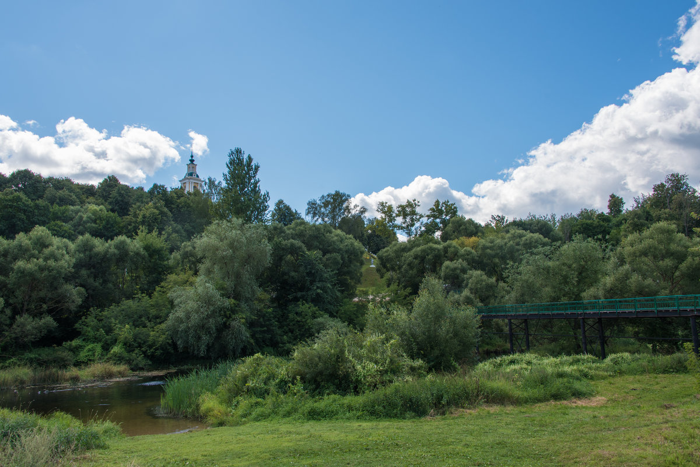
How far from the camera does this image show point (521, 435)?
10336 millimetres

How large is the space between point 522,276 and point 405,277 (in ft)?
69.1

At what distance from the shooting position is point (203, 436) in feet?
43.8

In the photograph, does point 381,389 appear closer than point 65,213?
Yes

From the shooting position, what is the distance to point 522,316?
34.0 metres

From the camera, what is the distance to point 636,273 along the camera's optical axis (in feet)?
106

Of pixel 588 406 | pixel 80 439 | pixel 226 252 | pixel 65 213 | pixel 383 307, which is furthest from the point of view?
pixel 65 213

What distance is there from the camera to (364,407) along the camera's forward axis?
1488 centimetres

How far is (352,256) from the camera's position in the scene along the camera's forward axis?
56562 millimetres

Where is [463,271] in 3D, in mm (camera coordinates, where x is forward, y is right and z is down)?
(54344, 15393, 5144)

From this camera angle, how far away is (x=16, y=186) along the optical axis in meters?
69.4

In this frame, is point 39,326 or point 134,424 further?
point 39,326

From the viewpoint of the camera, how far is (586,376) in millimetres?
18875

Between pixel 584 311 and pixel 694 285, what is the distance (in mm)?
12838

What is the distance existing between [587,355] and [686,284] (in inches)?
692

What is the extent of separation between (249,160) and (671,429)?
161 ft

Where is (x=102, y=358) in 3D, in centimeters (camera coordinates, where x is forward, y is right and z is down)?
(3453, -2135, 1081)

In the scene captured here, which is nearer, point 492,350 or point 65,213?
point 492,350

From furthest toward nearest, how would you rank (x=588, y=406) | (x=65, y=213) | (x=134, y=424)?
1. (x=65, y=213)
2. (x=134, y=424)
3. (x=588, y=406)

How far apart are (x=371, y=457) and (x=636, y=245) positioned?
3777 centimetres

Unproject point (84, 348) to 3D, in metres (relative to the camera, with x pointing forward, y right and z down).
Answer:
(35.03, -23.19, 10.05)

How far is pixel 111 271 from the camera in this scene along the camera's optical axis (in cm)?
4362

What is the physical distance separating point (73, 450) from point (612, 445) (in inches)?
518
